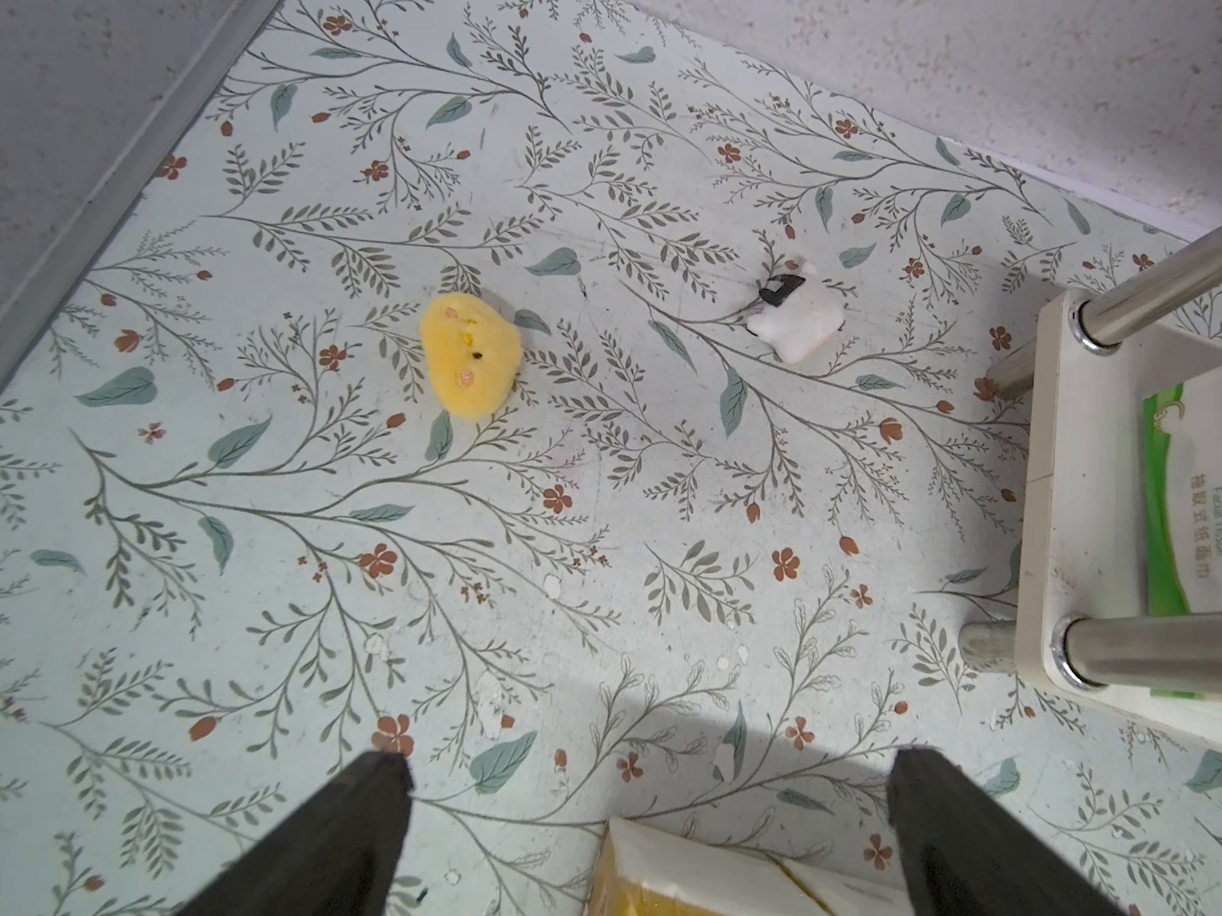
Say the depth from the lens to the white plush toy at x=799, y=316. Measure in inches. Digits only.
11.8

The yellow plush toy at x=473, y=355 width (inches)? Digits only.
1.8

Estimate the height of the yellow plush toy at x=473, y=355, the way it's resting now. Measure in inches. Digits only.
1.1

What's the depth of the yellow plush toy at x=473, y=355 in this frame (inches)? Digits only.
10.4

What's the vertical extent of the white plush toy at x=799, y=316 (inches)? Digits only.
1.0

